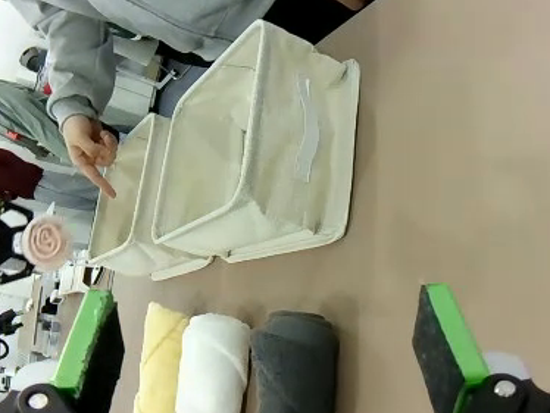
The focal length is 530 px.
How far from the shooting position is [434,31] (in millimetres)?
504

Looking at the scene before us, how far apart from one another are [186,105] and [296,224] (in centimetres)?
30.9

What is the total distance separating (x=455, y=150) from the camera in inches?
17.73

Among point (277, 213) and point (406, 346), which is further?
point (277, 213)

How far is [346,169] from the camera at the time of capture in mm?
563

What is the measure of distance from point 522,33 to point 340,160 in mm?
238

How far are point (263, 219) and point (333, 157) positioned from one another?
0.111 metres

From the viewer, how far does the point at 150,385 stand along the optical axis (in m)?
0.744

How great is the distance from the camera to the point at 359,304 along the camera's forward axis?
0.509 m

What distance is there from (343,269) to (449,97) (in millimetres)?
203

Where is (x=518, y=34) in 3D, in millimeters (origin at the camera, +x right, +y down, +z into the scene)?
(210, -145, 408)

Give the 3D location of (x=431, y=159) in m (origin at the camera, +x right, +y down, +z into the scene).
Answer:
(0.143, -0.042, 0.472)

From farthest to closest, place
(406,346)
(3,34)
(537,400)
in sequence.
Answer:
(3,34), (406,346), (537,400)

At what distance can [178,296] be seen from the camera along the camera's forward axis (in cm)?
90.5

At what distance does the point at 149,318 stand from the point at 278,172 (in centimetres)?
39.6

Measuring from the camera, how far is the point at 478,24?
0.451 m

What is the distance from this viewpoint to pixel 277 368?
476 millimetres

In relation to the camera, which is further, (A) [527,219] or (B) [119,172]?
(B) [119,172]

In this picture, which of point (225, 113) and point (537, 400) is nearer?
point (537, 400)

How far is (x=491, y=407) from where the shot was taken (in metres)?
0.091

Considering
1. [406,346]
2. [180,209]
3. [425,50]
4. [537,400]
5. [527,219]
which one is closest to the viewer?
[537,400]

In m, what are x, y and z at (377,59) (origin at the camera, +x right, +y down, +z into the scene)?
(0.116, -0.165, 0.579)

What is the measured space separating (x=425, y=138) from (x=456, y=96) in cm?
5.0
